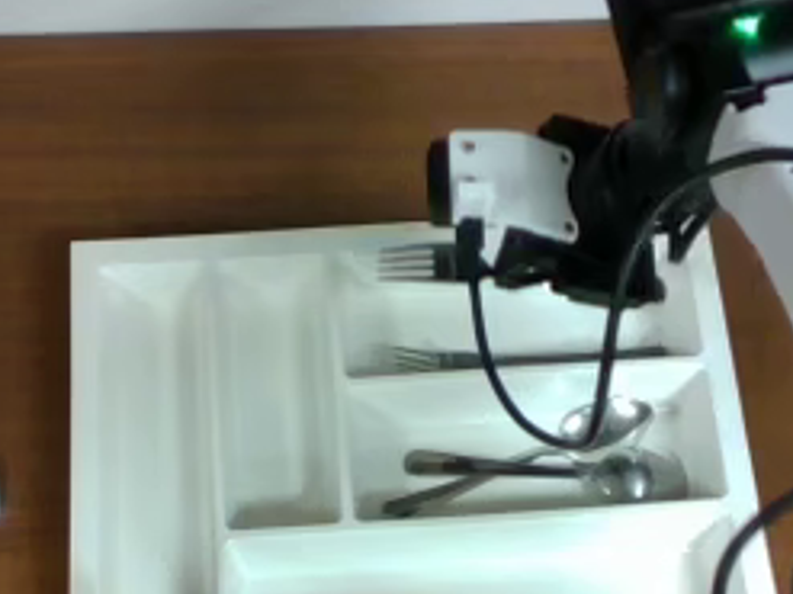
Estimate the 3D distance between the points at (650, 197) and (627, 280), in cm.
6.4
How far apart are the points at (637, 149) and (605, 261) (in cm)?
7.4
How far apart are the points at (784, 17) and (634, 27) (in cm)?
10.7
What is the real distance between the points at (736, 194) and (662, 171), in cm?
9.3
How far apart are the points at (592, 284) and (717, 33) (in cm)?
17.6
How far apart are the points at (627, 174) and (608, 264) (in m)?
0.061
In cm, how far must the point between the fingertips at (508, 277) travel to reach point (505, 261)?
2.7
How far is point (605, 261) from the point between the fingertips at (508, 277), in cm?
10.3
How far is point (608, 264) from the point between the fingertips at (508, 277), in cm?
10.4
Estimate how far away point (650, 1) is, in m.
0.720
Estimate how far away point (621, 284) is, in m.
0.791
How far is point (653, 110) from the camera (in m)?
0.661
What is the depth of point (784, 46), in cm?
62.9
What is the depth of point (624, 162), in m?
0.754
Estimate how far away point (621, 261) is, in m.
0.796
